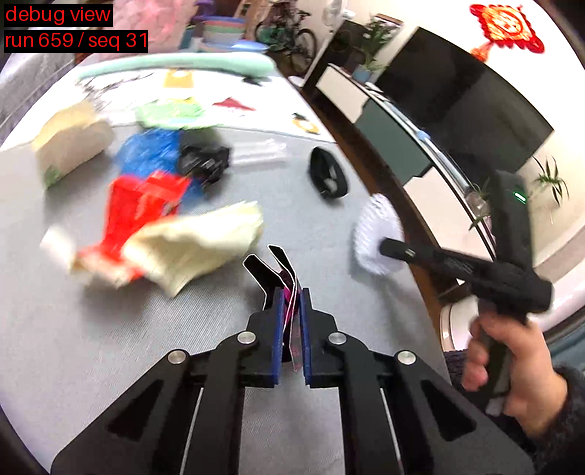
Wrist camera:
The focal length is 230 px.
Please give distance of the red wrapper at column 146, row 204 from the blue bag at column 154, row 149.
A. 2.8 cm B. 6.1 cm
B
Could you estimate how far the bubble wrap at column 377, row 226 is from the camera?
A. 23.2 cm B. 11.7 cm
A
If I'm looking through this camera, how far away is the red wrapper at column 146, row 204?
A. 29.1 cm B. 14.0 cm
B
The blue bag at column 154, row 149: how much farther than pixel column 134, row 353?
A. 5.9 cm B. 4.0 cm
A
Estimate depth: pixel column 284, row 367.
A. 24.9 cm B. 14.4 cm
B
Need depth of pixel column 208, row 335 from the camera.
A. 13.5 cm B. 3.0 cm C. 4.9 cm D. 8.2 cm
A
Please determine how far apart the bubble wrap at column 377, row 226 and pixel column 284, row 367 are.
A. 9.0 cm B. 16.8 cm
B
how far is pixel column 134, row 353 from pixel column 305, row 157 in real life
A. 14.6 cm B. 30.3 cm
B
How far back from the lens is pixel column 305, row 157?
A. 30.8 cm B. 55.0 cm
A
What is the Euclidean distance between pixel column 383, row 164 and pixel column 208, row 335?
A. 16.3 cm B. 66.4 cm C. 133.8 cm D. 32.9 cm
C
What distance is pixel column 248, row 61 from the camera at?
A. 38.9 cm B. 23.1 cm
A
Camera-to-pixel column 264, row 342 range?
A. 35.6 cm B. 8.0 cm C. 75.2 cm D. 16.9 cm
B
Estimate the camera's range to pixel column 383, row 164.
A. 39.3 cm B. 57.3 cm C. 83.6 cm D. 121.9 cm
D
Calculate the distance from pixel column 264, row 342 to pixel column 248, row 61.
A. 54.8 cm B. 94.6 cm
A
